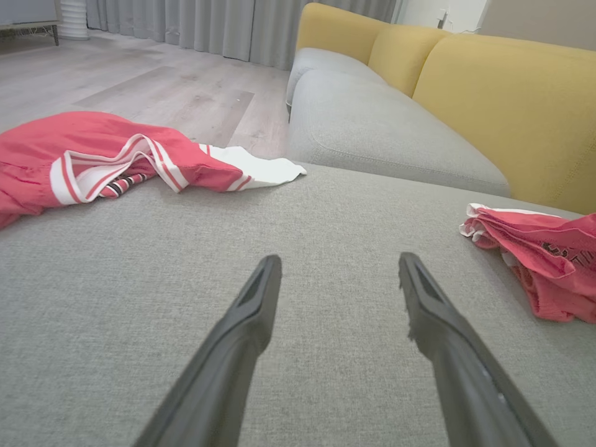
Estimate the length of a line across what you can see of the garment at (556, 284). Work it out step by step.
Physical size ≈ 9.6 cm
Endpoints: (548, 319), (571, 220)
Size in pixels = sqrt((571 - 548)^2 + (319 - 220)^2) = 102 px
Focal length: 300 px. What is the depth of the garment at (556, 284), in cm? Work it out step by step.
Depth = focal length * physical size / size in pixels = 300 * 9.6 / 102 = 28.2 cm
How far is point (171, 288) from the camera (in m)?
0.217
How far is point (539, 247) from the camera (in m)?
0.284
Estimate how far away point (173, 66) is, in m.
2.351
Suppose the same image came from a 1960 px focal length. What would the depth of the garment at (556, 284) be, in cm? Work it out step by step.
Depth = focal length * physical size / size in pixels = 1960 * 9.6 / 102 = 184.5 cm
